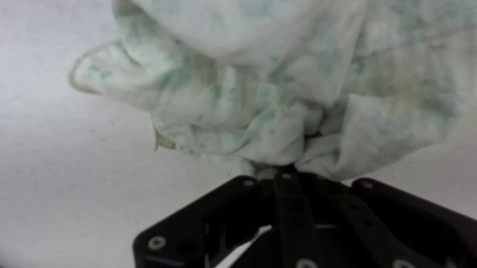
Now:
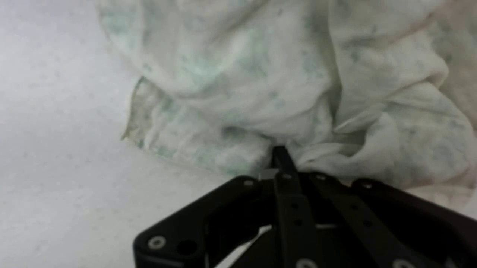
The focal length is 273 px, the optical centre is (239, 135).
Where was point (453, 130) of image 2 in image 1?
hidden
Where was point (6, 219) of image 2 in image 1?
out of view
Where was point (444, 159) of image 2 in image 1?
hidden
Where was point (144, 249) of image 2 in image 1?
on the gripper
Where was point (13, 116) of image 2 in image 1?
out of view
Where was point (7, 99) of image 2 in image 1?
out of view
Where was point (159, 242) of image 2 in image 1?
on the gripper
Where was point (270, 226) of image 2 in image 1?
on the gripper
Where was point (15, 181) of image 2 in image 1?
out of view
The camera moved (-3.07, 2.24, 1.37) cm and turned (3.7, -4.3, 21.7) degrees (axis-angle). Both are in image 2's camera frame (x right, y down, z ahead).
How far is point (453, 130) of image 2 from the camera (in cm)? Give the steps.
In image 1: hidden, so can't triangulate
Depth: about 12.8 cm
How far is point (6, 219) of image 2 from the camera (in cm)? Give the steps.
In image 1: out of view, so can't triangulate
Depth: about 18.7 cm
